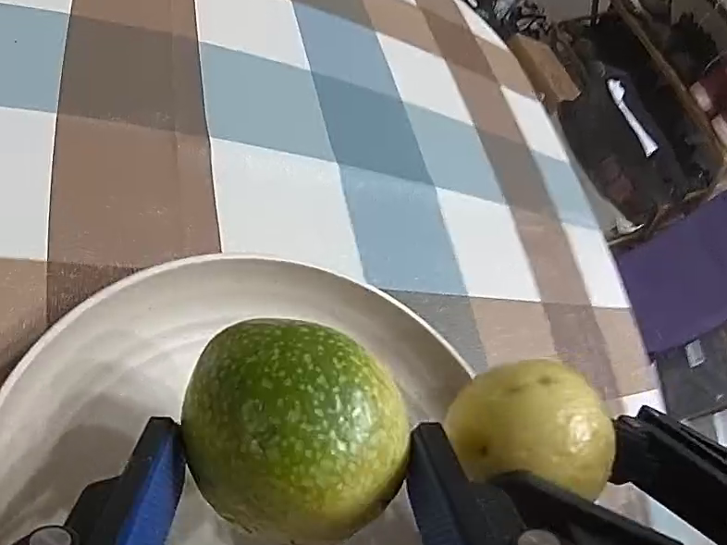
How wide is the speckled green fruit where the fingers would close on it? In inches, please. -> 1.9 inches
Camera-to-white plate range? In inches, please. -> 5.6 inches
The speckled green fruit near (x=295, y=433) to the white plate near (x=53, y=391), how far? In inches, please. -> 3.0 inches
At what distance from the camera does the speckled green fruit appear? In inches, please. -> 4.1 inches
